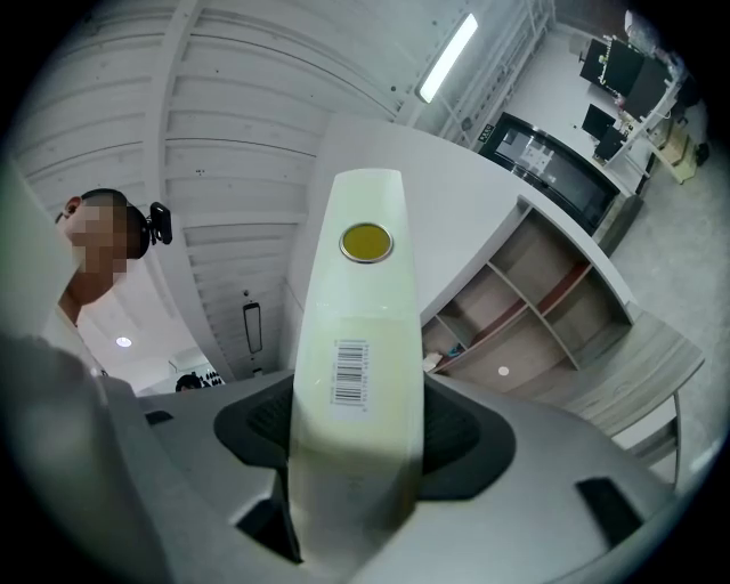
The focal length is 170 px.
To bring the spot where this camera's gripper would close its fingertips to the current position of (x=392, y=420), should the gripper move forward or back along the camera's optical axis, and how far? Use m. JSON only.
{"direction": "back", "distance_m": 0.042}

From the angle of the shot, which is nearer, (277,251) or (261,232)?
(261,232)

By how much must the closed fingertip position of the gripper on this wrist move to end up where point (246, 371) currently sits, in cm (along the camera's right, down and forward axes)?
(-298.1, 204.2, 353.5)

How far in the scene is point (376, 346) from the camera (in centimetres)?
8.0

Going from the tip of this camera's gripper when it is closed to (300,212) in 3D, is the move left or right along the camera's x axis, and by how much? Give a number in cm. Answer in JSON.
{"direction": "left", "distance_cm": 62.8}

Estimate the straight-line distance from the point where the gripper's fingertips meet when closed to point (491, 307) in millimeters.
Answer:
807

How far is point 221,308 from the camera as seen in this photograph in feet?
6.549

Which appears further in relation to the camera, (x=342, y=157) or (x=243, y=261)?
(x=243, y=261)

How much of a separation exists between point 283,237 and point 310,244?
0.495 m

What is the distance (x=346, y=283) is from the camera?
95mm

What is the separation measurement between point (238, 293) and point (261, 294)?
1.117 feet

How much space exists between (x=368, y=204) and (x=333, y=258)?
0.153ft

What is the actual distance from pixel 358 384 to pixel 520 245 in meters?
0.815

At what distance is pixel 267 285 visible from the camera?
2.271 metres

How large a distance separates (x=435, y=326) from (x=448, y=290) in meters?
0.221

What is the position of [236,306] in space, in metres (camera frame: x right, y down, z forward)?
(-1.846, 0.249, 2.152)

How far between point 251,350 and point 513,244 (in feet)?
10.909

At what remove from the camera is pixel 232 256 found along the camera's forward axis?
1.631 metres

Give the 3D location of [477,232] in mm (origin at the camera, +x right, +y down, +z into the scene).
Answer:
(494, -250, 654)

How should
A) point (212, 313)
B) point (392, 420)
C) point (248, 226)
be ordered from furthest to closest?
point (212, 313) → point (248, 226) → point (392, 420)

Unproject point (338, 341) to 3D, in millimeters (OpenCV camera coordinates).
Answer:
(-13, 26, 82)

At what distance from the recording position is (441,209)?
29.30 inches

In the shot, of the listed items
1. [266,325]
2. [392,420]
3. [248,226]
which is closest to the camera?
[392,420]

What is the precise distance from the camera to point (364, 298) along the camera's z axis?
9.1 centimetres

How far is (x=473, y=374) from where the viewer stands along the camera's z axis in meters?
0.770

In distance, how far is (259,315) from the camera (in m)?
1.999

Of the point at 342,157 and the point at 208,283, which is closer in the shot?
the point at 342,157
